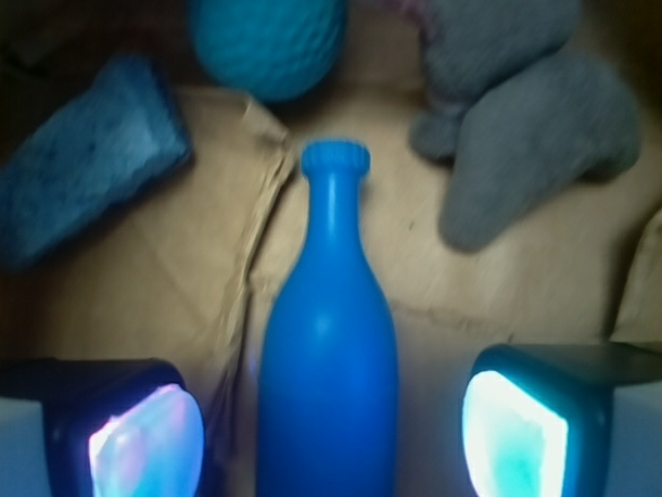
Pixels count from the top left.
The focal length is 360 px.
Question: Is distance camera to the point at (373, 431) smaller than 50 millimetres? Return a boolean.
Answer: false

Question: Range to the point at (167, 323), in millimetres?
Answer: 106 millimetres or so.

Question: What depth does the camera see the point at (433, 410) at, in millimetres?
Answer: Around 102 millimetres.

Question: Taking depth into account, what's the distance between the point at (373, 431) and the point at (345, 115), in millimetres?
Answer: Estimated: 87 millimetres.

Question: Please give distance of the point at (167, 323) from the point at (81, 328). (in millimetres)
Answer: Around 30 millimetres, point to point.

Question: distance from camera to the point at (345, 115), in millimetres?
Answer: The depth is 110 millimetres.

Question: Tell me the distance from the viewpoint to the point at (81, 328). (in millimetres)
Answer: That's 106 millimetres.

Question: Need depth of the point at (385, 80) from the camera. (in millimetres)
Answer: The camera is 110 millimetres from the point at (385, 80).

